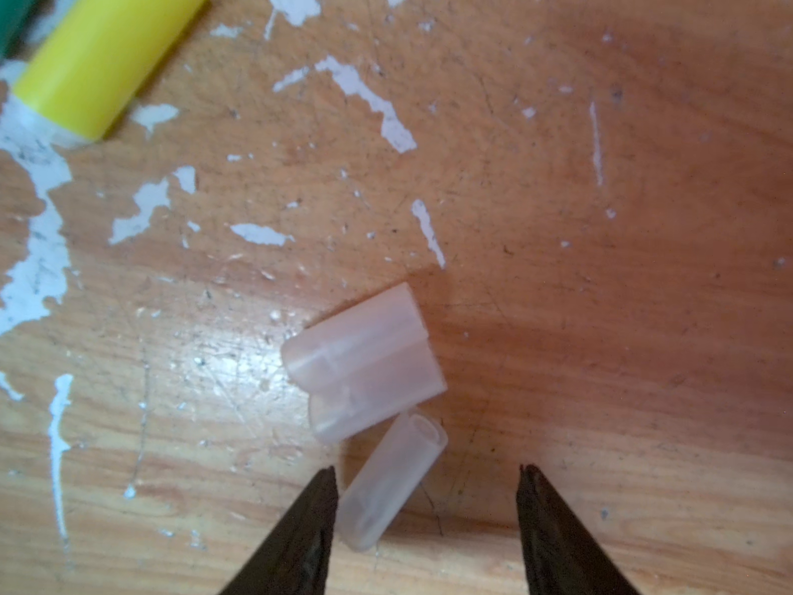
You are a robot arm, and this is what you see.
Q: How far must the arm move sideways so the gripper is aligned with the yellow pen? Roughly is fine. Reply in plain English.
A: The side offset from the fingertips to the yellow pen works out to 8 centimetres left.
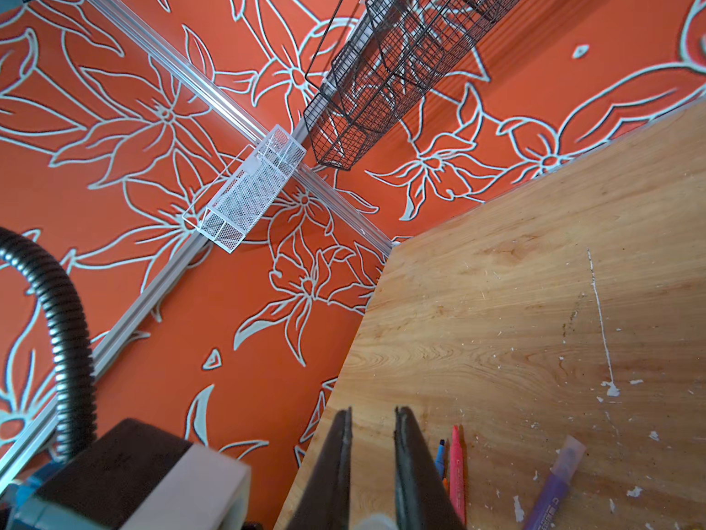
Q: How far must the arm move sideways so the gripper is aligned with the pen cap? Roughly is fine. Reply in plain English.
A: The side offset from the fingertips to the pen cap works out to 18 centimetres right.
